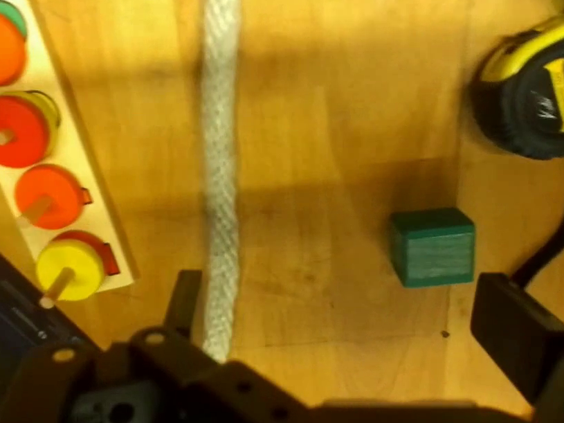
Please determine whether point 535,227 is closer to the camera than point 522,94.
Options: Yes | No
No
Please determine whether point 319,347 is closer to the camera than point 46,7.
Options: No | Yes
No
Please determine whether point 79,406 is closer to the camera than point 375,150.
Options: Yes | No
Yes
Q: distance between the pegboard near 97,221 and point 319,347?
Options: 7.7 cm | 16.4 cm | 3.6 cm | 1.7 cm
16.4 cm
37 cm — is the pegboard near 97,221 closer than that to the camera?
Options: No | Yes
Yes
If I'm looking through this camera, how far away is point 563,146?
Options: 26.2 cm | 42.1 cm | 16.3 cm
26.2 cm
